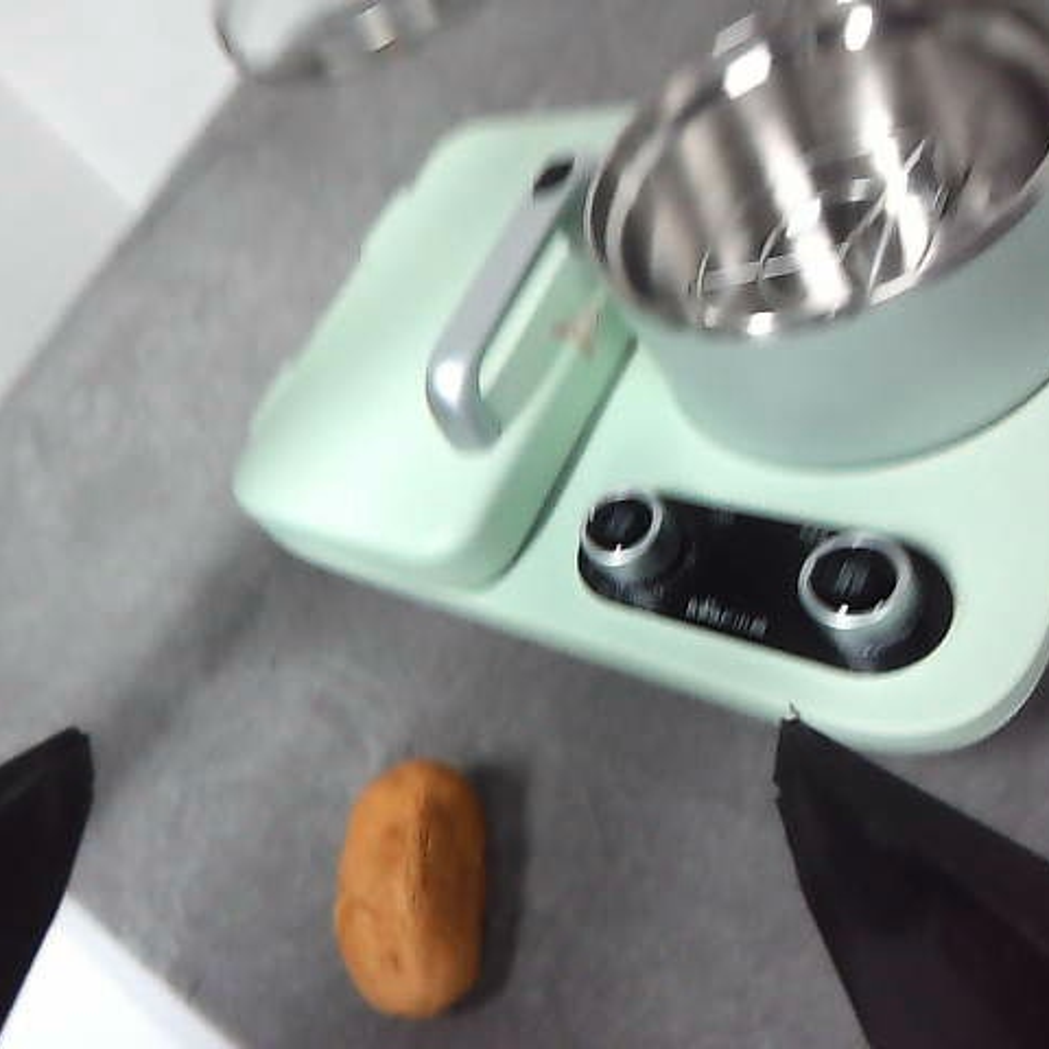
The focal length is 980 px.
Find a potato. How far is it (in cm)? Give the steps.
Location: (407, 916)
Edges: (337, 889), (484, 889)
Size in pixels = 484 - 337 = 147 px
Physical size: about 5.7 cm
Distance from the camera = focal length * physical size / size in pixels = 980 * 5.7 / 147 = 38.0 cm
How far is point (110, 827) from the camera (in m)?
0.532
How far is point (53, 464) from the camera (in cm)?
76.9
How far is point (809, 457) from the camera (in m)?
0.348
